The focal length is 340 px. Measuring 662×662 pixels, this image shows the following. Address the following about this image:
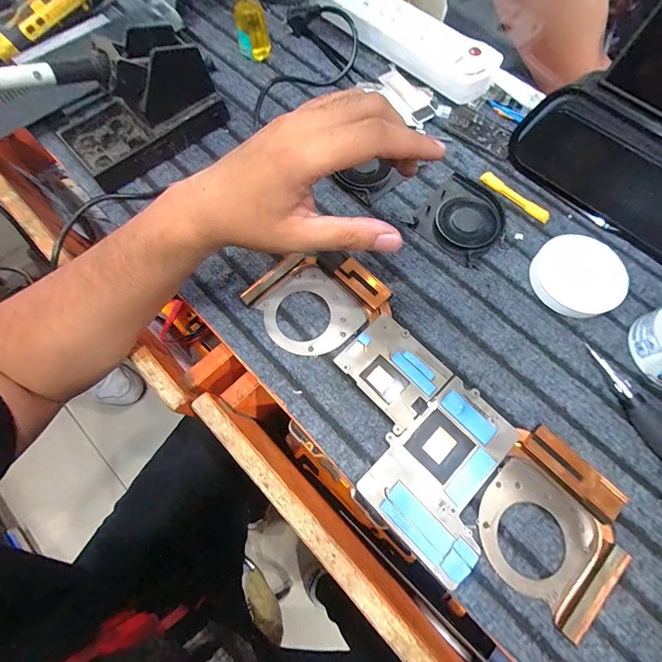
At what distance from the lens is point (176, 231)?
0.222 m

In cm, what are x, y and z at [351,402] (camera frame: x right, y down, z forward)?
(1.7, 6.1, 28.5)

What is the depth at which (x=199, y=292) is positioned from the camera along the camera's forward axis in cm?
32.0

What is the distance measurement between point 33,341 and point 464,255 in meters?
0.374

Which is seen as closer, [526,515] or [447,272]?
[526,515]

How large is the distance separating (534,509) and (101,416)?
3.734 ft

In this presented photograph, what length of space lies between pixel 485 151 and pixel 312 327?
28.0cm

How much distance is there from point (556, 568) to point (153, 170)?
0.510 metres

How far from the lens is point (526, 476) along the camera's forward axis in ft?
0.866

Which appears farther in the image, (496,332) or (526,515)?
(496,332)

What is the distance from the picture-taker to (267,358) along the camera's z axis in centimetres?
29.8

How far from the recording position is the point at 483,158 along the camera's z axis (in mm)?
373

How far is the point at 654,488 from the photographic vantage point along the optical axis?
26.3 centimetres

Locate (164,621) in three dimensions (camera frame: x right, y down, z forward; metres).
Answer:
(-0.146, 0.254, 0.296)

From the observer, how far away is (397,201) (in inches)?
13.86

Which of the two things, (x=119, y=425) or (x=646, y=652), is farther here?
(x=119, y=425)

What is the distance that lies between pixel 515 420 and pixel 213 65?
20.17 inches

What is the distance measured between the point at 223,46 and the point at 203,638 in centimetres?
66.6

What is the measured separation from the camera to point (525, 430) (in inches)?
10.92

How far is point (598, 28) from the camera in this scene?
0.453 m

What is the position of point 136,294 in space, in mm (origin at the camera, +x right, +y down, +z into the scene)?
(-142, -27, 247)

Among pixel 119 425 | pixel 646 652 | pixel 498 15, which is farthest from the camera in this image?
pixel 119 425

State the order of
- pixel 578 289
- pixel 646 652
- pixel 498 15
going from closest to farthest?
pixel 646 652
pixel 578 289
pixel 498 15
